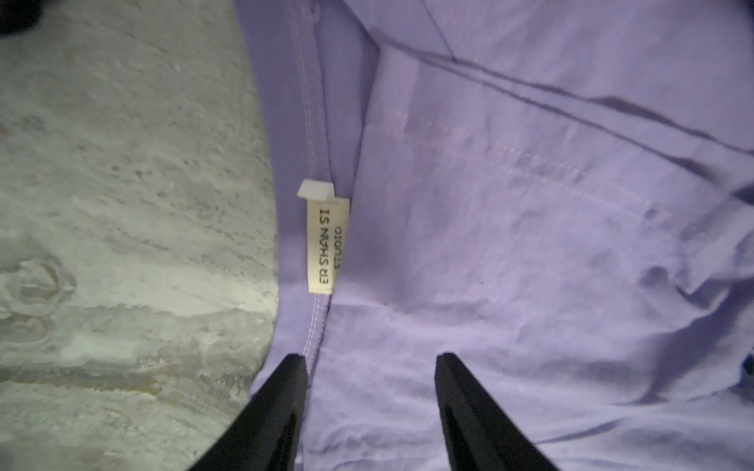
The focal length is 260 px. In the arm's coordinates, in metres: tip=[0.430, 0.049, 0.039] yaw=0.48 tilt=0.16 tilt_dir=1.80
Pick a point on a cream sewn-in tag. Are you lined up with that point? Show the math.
Cream sewn-in tag: pixel (326, 213)
Spot straight below the gripper: (369, 324)
Gap right in the picture ≈ -0.017 m
Gap up in the picture ≈ 0.048 m
Picture right, in the arm's axes = (cos(yaw), sin(yaw)) = (cos(0.48), sin(0.48)) = (0.887, 0.462)
Picture up, in the arm's axes = (-sin(yaw), cos(yaw)) = (-0.462, 0.887)
Move = gap right × picture right + gap up × picture up = -0.017 × (0.887, 0.462) + 0.048 × (-0.462, 0.887) = (-0.037, 0.035) m
Goal = tip + move = (0.430, 0.049) + (-0.037, 0.035) = (0.393, 0.084) m
Distance to move = √((-0.037)² + 0.035²) = 0.051 m
Lined up (within 0.02 m)? 0.051 ≥ 0.02, so no
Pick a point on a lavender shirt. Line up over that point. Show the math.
Lavender shirt: pixel (532, 139)
Spot straight below the gripper: (369, 324)
Gap right in the picture ≈ 0.054 m
Gap up in the picture ≈ 0.074 m
Picture right, in the arm's axes = (cos(yaw), sin(yaw)) = (cos(0.48), sin(0.48)) = (0.887, 0.462)
Picture up, in the arm's axes = (-sin(yaw), cos(yaw)) = (-0.462, 0.887)
Move = gap right × picture right + gap up × picture up = 0.054 × (0.887, 0.462) + 0.074 × (-0.462, 0.887) = (0.014, 0.091) m
Goal = tip + move = (0.430, 0.049) + (0.014, 0.091) = (0.444, 0.140) m
Distance to move = √(0.014² + 0.091²) = 0.092 m
Already lined up (within 0.02 m)? 0.092 ≥ 0.02, so no
